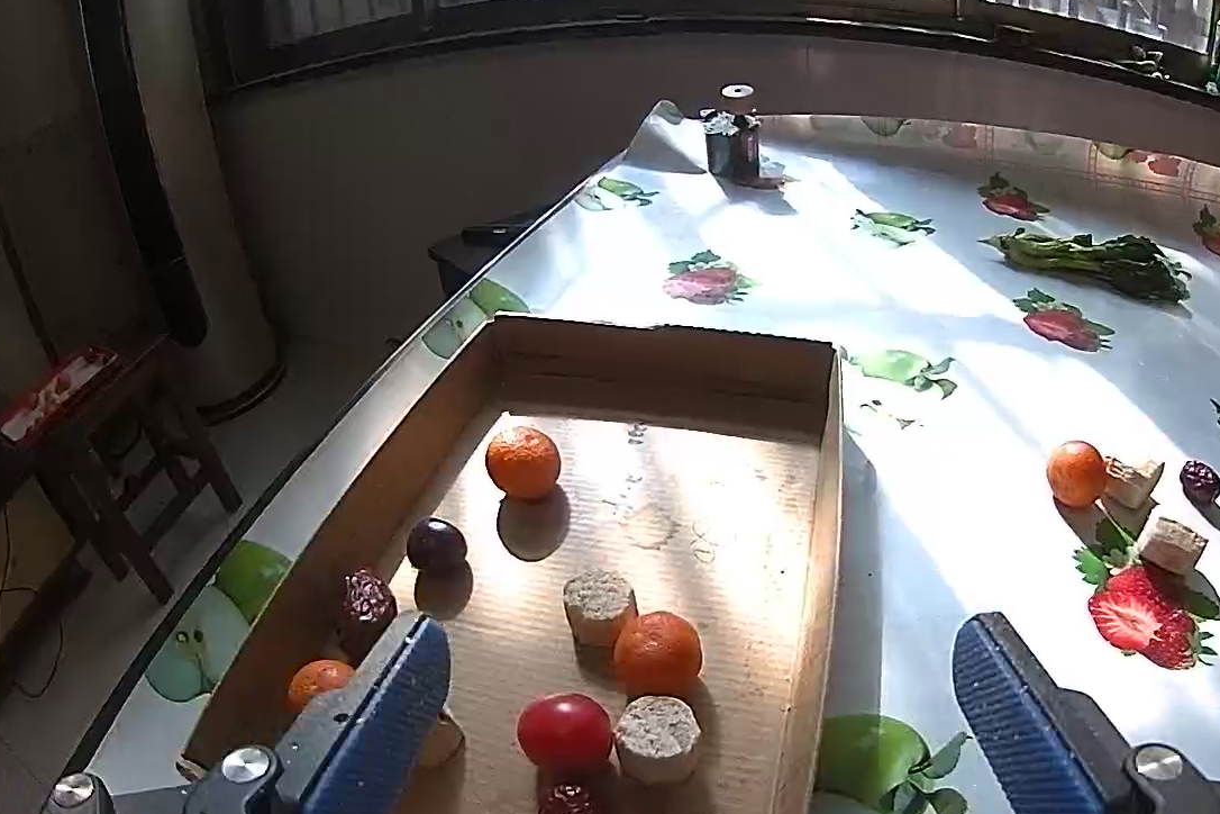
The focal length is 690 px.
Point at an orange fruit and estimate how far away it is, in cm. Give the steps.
Location: (522, 458)
Edges: (485, 463), (561, 463)
Apparent span = 561 - 485 = 76 px
True span ≈ 3.5 cm
Depth = focal length * true span / apparent span = 690 * 3.5 / 76 = 31.8 cm
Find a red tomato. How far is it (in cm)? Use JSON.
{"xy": [566, 732], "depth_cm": 20.3}
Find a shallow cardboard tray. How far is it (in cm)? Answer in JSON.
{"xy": [703, 443], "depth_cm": 35.3}
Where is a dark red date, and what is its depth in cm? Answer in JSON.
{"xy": [572, 813], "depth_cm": 18.8}
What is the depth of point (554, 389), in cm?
39.1
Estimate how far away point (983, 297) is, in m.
0.486
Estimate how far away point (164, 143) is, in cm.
122.1
